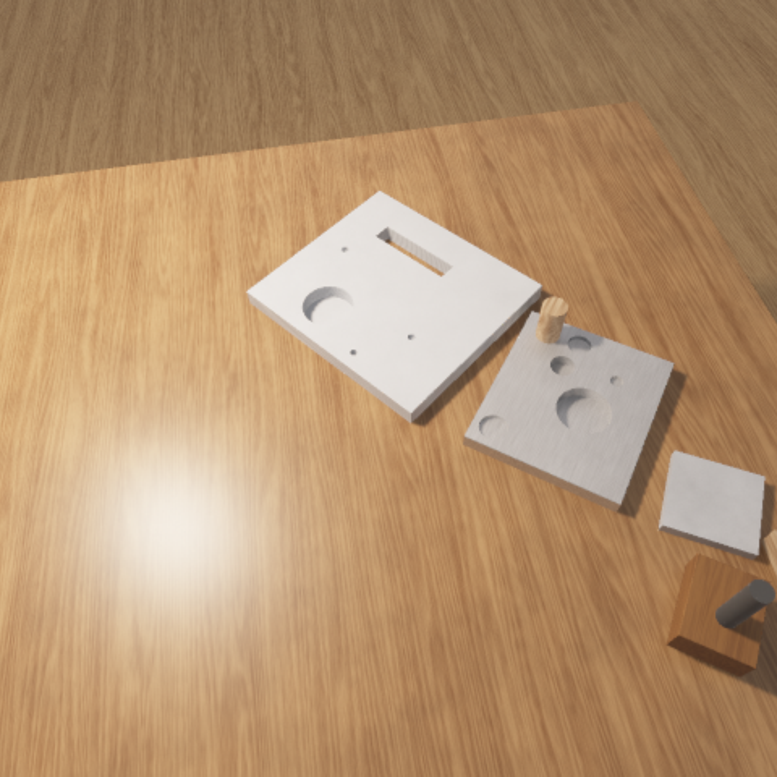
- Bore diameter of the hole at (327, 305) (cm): 4.9
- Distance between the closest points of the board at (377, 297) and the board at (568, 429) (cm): 1.0
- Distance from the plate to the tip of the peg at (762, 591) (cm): 5.6
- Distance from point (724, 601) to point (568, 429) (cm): 16.6
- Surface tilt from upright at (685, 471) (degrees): 90
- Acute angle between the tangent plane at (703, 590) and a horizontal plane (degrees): 0
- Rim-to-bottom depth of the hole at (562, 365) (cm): 1.1
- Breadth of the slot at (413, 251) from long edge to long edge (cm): 1.9
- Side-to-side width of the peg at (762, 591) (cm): 1.5
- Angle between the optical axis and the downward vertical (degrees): 34
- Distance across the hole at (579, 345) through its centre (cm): 2.1
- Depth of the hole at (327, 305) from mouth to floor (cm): 1.6
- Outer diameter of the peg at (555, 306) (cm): 2.2
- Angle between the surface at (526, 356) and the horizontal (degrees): 0
